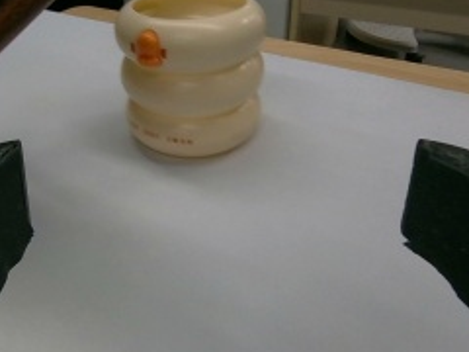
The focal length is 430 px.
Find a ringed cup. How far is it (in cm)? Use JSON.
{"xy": [190, 73], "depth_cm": 26.4}
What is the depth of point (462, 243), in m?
0.081
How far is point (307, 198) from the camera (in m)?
0.263
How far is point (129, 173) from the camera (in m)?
0.293
